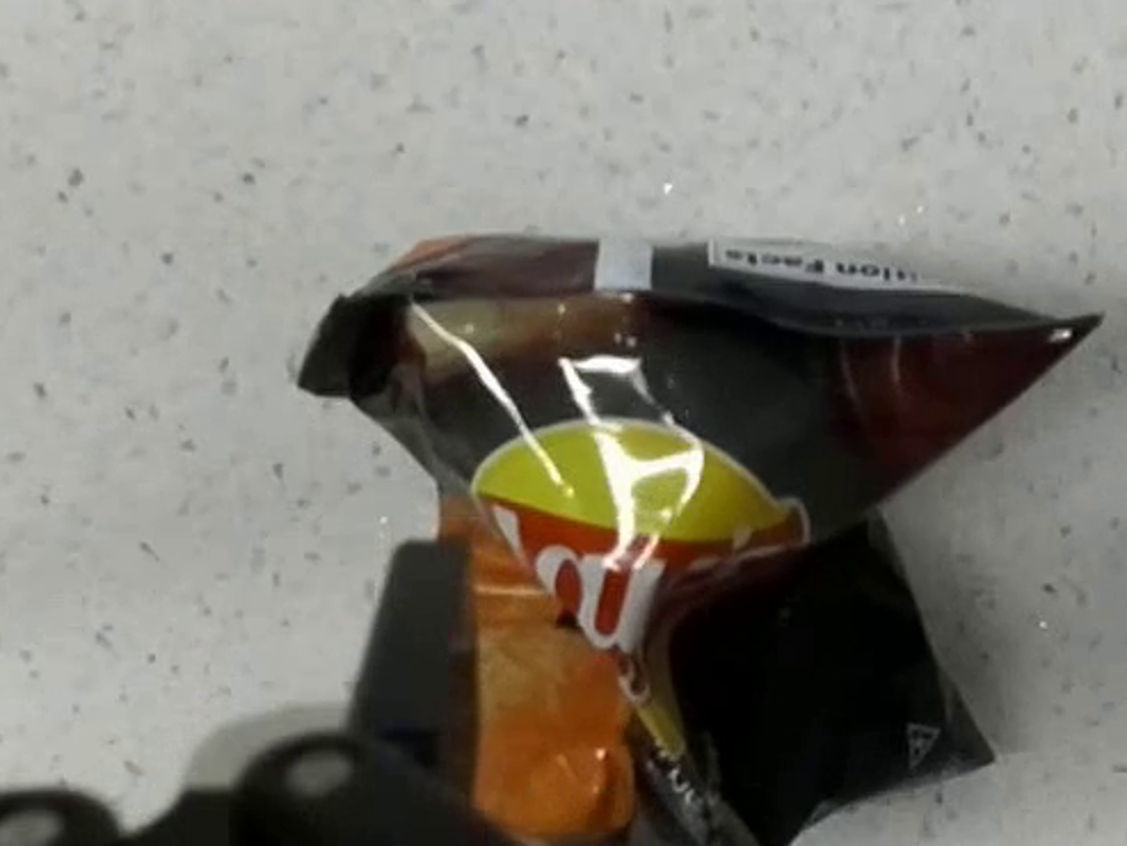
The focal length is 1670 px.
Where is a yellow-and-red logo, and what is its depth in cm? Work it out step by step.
Pixel: (629, 508)
Endpoints: (535, 573), (719, 449)
Apparent span = √((719 − 535)² + (573 − 449)²) = 222 px
Real span ≈ 3.4 cm
Depth = focal length × real span / apparent span = 1670 × 3.4 / 222 = 25.6 cm
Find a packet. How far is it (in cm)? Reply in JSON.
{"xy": [659, 405], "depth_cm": 24.6}
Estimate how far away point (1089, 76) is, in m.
0.30
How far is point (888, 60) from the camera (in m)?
0.30
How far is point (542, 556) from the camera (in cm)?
25.3
